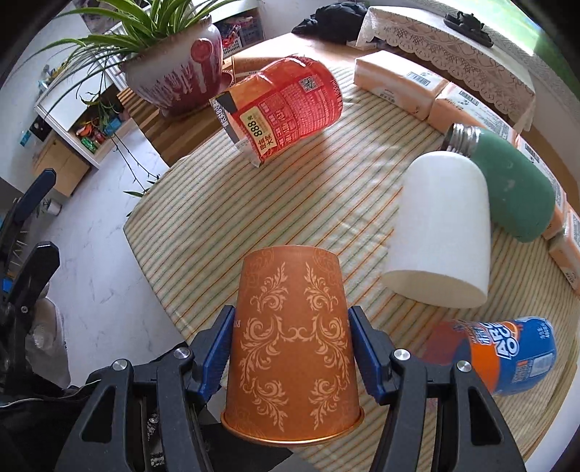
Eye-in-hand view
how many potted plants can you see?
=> There is one potted plant.
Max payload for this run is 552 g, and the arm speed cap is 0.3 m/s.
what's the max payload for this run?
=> The max payload is 552 g.
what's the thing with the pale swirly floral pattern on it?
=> It's an orange-brown cup, turned upside down.
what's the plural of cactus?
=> The plural of cactus is cacti or cactuses.
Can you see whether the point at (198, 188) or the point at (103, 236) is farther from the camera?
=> the point at (103, 236)
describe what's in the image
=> A black gripper is at an upside-down patterned cup on a striped table, with a white cup, a red can, a blue and orange can, a green bottle and some small boxes around it, and a potted plant behind.
